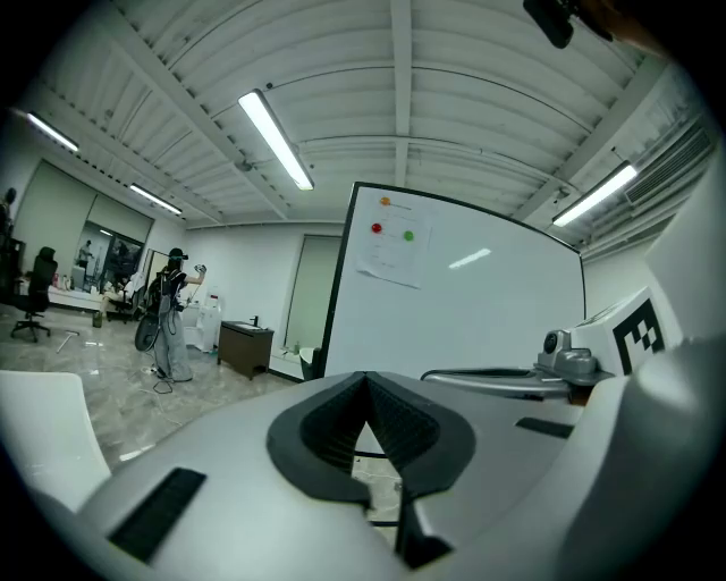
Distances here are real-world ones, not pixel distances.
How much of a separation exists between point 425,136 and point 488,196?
1182 millimetres

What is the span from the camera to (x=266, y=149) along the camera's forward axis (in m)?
1.451

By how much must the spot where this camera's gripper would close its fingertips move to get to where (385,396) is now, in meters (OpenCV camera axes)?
(0.004, 0.004, -0.027)

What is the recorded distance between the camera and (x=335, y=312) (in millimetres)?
479

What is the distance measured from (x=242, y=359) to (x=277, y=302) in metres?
1.112

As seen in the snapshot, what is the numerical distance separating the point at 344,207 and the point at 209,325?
131.13 inches

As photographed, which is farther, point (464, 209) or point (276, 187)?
point (276, 187)

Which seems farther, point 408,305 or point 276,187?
point 276,187

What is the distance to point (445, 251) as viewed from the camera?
0.502 m

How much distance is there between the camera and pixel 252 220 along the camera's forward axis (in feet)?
9.573

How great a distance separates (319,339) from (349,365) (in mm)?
2459

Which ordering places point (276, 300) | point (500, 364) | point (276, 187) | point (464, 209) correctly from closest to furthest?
point (500, 364)
point (464, 209)
point (276, 187)
point (276, 300)

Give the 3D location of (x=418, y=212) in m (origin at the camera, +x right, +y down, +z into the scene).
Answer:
(0.180, -0.255, 0.523)

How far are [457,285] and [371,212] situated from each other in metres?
0.354

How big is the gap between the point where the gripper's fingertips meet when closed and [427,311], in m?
0.406

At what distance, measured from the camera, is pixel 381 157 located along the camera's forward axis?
1531 mm

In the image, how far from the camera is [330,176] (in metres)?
1.906

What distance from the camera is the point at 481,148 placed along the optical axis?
1014 millimetres

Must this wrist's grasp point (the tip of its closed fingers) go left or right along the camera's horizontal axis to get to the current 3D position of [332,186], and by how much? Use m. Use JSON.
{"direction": "left", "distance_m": 0.421}

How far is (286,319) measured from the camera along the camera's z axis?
9.120 ft

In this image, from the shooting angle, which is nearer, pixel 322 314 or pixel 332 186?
pixel 332 186

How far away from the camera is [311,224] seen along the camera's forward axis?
2972 mm

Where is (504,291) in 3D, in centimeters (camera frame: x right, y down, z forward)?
(47.2, 0.4, 48.0)

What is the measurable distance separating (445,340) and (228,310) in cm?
376.2

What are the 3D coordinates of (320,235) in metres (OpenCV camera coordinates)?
(-0.771, -0.980, 2.953)

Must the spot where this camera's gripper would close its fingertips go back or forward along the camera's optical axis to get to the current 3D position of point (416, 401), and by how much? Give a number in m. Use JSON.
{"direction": "back", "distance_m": 0.046}

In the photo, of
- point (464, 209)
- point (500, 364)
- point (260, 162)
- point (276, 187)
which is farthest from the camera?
point (276, 187)
